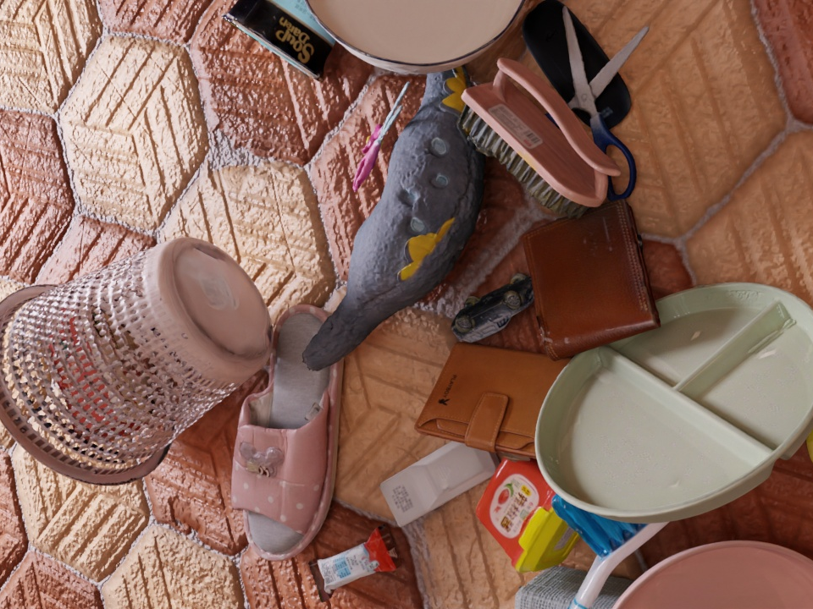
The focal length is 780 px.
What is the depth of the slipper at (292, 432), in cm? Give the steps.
Edges: (297, 304), (276, 560)
Real span across the view ≈ 26.5 cm
Span in pixels = √((297 - 276)² + (560 - 304)²) = 257 px
Distance from the camera = focal length × real span / span in pixels = 780 × 26.5 / 257 = 80.4 cm
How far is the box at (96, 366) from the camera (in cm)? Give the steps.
Edges: (89, 279), (90, 444)
Real span across the view ≈ 18.8 cm
Span in pixels = √((90 - 89)² + (444 - 279)²) = 165 px
Distance from the camera = focal length × real span / span in pixels = 780 × 18.8 / 165 = 88.9 cm
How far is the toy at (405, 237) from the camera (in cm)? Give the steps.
Edges: (459, 67), (326, 368)
Real span across the view ≈ 30.3 cm
Span in pixels = √((459 - 326)² + (368 - 67)²) = 329 px
Distance from the camera = focal length × real span / span in pixels = 780 × 30.3 / 329 = 71.8 cm
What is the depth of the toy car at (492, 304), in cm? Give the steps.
Edges: (451, 330), (532, 288)
Real span across the view ≈ 8.3 cm
Span in pixels = √((532 - 451)² + (330 - 288)²) = 91 px
Distance from the camera = focal length × real span / span in pixels = 780 × 8.3 / 91 = 71.1 cm
